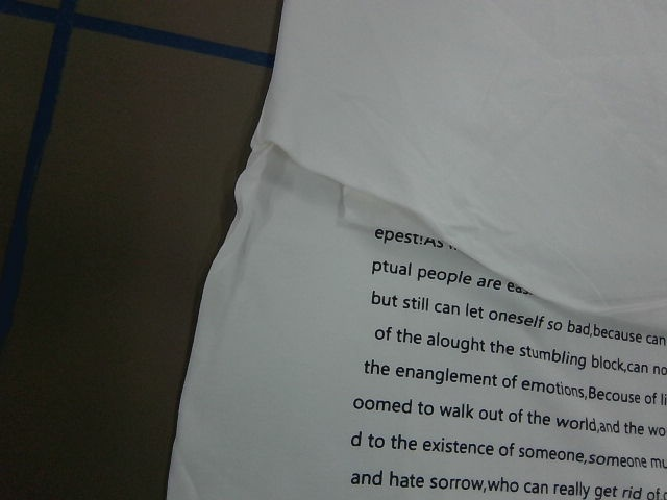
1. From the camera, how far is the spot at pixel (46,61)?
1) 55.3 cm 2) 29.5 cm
2)
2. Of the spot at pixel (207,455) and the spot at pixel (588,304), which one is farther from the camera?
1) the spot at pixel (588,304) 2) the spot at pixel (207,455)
1)
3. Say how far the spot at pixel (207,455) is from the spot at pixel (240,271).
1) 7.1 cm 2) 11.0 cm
2)
